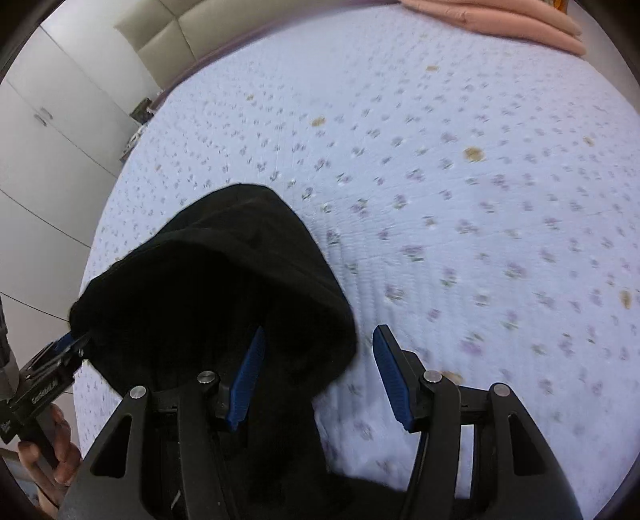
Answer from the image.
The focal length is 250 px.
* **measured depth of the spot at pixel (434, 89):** 23.2 centimetres
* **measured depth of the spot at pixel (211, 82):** 55.2 centimetres
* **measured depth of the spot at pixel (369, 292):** 16.8 centimetres
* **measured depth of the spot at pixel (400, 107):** 23.4 centimetres
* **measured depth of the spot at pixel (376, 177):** 20.4 centimetres
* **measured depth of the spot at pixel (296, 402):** 14.6 centimetres
